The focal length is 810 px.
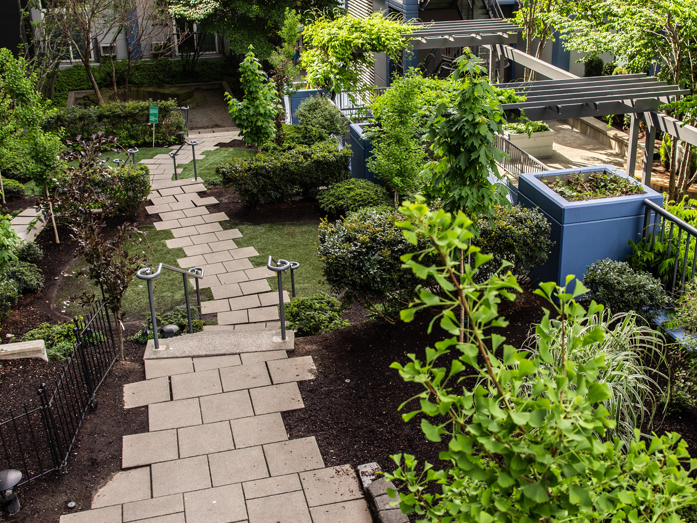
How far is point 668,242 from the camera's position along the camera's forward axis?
25.9ft

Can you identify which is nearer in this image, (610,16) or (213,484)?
(213,484)

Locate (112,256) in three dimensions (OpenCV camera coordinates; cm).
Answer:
(-249, -6, 878)

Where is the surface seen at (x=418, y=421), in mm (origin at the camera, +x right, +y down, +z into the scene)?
(633, 1424, 7202)

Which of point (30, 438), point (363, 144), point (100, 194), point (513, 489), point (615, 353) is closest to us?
point (513, 489)

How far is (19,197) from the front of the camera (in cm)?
1453

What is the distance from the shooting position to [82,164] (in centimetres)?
1076

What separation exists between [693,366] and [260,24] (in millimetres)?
17546

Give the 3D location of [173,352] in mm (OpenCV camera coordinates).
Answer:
(-1780, 935, 8471)

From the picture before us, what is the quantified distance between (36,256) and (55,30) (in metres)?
11.2

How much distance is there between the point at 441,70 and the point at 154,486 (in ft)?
62.6

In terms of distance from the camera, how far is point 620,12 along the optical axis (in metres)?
12.9

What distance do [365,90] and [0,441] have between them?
385 inches

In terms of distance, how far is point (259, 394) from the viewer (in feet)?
25.0

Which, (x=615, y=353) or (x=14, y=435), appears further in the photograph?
(x=14, y=435)

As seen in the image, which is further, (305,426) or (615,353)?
(305,426)

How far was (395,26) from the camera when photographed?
48.2 ft

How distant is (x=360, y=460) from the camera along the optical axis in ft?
21.7

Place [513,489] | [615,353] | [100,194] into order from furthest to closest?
1. [100,194]
2. [615,353]
3. [513,489]

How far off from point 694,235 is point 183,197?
9545 millimetres

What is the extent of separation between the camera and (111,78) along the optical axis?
23735mm

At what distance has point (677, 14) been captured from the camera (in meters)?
11.5

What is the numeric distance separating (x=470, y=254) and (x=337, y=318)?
6.30m
